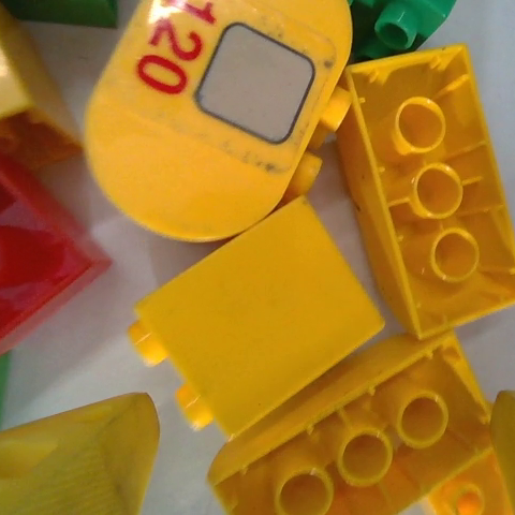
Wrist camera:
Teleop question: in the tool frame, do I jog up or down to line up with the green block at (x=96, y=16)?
up
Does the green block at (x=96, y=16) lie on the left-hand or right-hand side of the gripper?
left
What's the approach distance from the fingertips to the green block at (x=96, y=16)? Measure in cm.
4.3 cm
